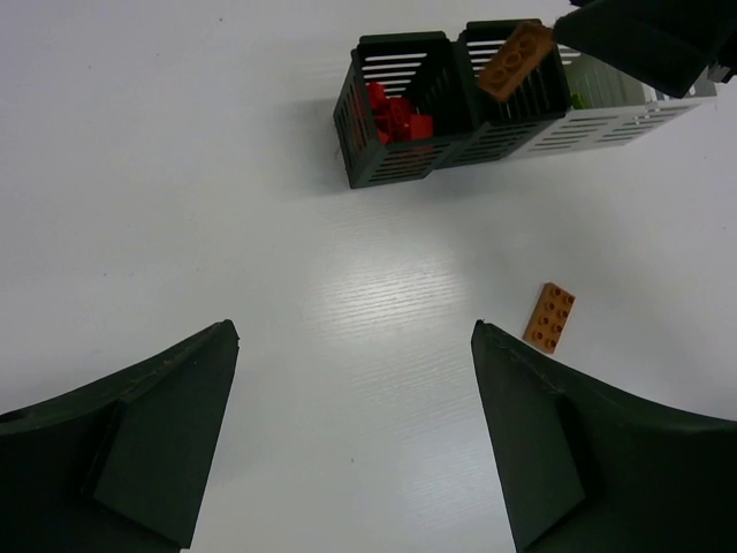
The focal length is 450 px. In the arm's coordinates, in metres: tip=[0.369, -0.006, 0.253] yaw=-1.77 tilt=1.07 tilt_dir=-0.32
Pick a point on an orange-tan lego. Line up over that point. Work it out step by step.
Orange-tan lego: pixel (554, 305)
Going straight down, the gripper lands at: (300, 351)
Offset right in the picture ~ 0.243 m
Offset up in the picture ~ 0.043 m
Picture right, in the arm's axes = (cos(yaw), sin(yaw)) = (cos(-1.77), sin(-1.77)) = (-0.198, -0.980)
Picture up, in the arm's axes = (-sin(yaw), cos(yaw)) = (0.980, -0.198)
Move = offset right * picture right + offset up * picture up = 0.243 * (-0.198, -0.980) + 0.043 * (0.980, -0.198) = (-0.006, -0.247) m
Target = tip + move = (0.369, -0.006) + (-0.006, -0.247) = (0.363, -0.253) m
Distance to move = sqrt((-0.006)**2 + (-0.247)**2) = 0.247 m
Lined up before the move (within 0.02 m)? 0.247 >= 0.02, so no
